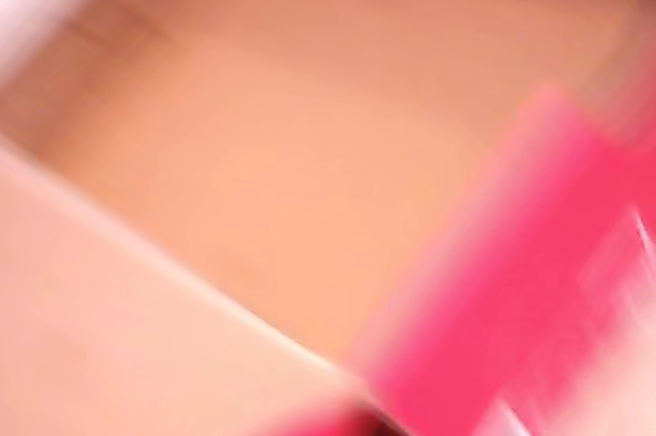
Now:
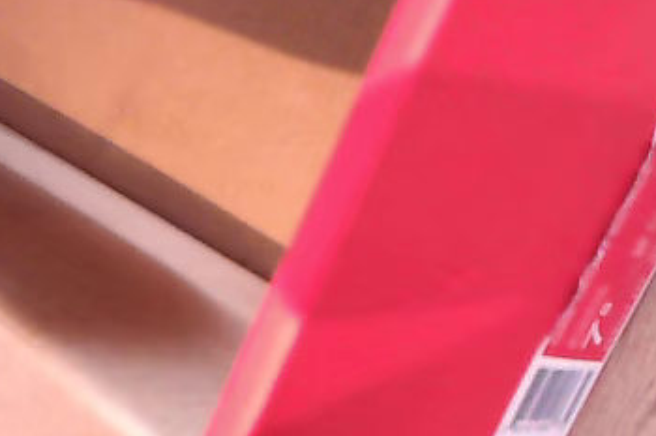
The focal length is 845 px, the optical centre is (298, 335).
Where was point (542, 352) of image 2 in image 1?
[506, 391]
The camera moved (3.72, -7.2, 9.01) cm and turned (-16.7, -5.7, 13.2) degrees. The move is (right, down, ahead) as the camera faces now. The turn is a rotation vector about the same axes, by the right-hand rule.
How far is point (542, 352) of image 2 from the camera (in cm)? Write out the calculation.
Same point in image 1: (506, 391)
Lens distortion: small
Corrected for the turn = (506, 391) rotated by (16.7, 5.7, -13.2) degrees = (584, 78)
Disparity in y = 78 - 352 = -274 px
Pixels from centre = 78 - 335 = -257 px
Depth = (focal length * move down - pixels from centre * move ahead) / disparity = (845 * (-7.2) - (-257) * 9.01) / (-274) = (-6084 - (-2315.57)) / (-274) = -3768.43 / (-274) = 13.8 cm
